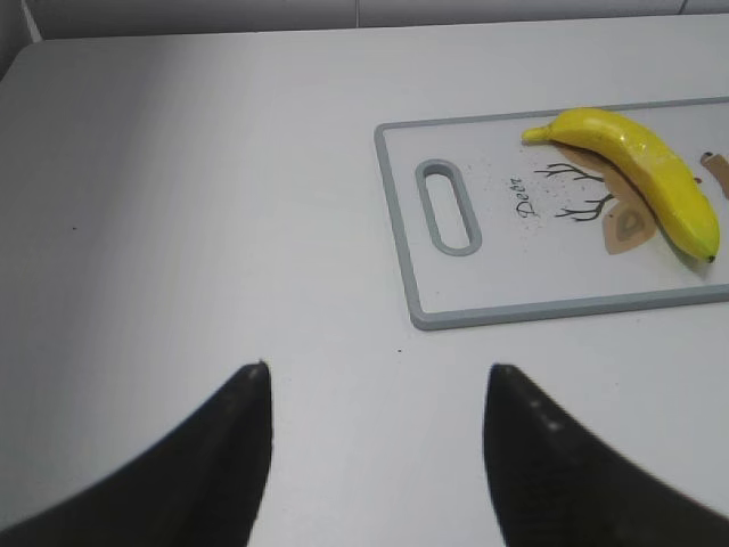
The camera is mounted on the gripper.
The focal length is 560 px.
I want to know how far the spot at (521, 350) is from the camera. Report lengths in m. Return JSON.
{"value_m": 0.386}
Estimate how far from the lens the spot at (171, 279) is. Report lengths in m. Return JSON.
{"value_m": 0.422}
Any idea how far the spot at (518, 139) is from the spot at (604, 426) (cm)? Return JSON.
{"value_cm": 27.1}
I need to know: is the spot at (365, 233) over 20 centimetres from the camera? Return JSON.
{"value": true}
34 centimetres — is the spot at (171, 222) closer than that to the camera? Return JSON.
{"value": false}
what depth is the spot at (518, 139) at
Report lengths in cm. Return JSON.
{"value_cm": 51.7}
